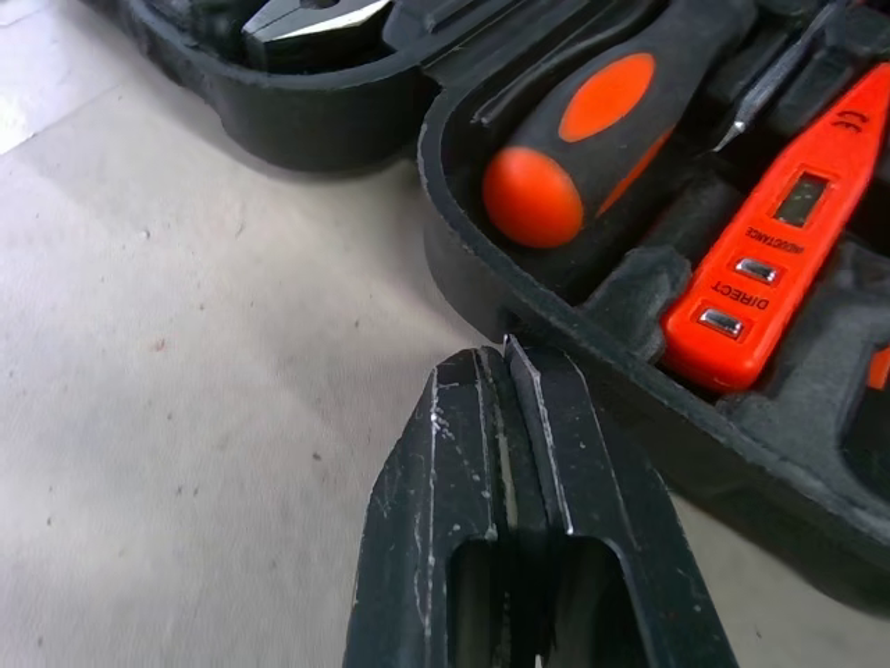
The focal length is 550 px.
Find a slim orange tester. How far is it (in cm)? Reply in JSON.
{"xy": [780, 237], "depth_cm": 10.2}
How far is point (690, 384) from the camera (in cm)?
9.7
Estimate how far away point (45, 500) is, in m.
0.10
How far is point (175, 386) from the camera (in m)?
0.10
